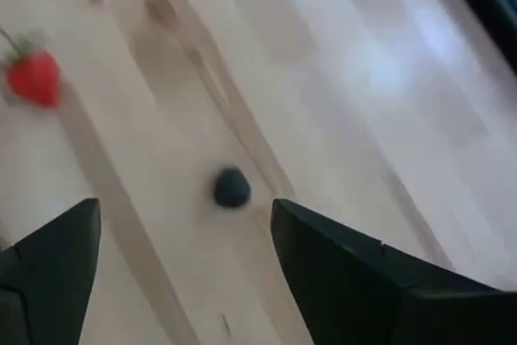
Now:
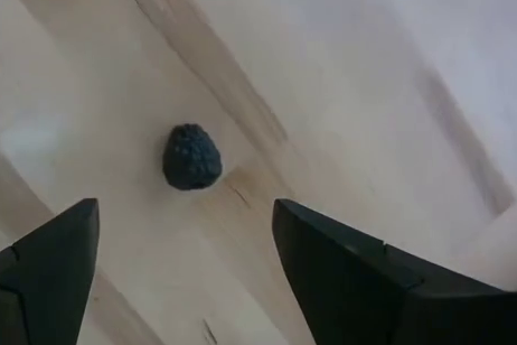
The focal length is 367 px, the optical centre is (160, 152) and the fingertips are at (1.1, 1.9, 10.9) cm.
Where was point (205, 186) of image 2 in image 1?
[238, 208]
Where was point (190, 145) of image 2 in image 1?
[230, 175]
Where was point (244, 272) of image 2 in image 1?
[258, 283]
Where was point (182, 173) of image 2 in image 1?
[224, 193]
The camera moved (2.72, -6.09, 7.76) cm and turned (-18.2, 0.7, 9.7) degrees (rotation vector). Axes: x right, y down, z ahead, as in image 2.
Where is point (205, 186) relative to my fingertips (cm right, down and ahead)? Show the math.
Same point in image 1: (238, 208)
Lens distortion: small
Corrected for the turn = (238, 208) rotated by (18.2, -0.7, -9.7) degrees = (232, 77)
Shift in y = 77 − 186 = -109 px
Pixels from centre = 77 − 152 = -75 px
Depth = (focal length × move down − pixels from centre × move ahead) / shift = (367 × (-6.09) − (-75) × 7.76) / (-109) = (-2235.03 − (-582)) / (-109) = -1653.03 / (-109) = 15.2 cm
Right of the camera = (x − centre x) × depth / focal length = (205 − 160) × 15.2 / 367 = 1.9 cm
Down from the camera = (y − centre y) × depth / focal length = (186 − 152) × 15.2 / 367 = 1.4 cm
From the fingertips = (right, down, depth) − fingertips = (1.9, 1.4, 15.2) − (1.1, 1.9, 10.9) = (0.8, -0.5, 4.3) cm
Between the fingers? no
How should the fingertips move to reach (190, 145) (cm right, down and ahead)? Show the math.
Same point in image 1: (230, 175)
Lens distortion: small
Corrected for the turn = (230, 175) rotated by (18.2, -0.7, -9.7) degrees = (221, 45)
Shift in y = 45 − 145 = -100 px
Pixels from centre = 45 − 152 = -107 px
Depth = (focal length × move down − pixels from centre × move ahead) / shift = (367 × (-6.09) − (-107) × 7.76) / (-100) = (-2235.03 − (-830.32)) / (-100) = -1404.71 / (-100) = 14.0 cm
Right of the camera = (x − centre x) × depth / focal length = (190 − 160) × 14.0 / 367 = 1.1 cm
Down from the camera = (y − centre y) × depth / focal length = (145 − 152) × 14.0 / 367 = -0.3 cm
From the fingertips = (right, down, depth) − fingertips = (1.1, -0.3, 14.0) − (1.1, 1.9, 10.9) = (0.0, -2.2, 3.1) cm
Between the fingers? no
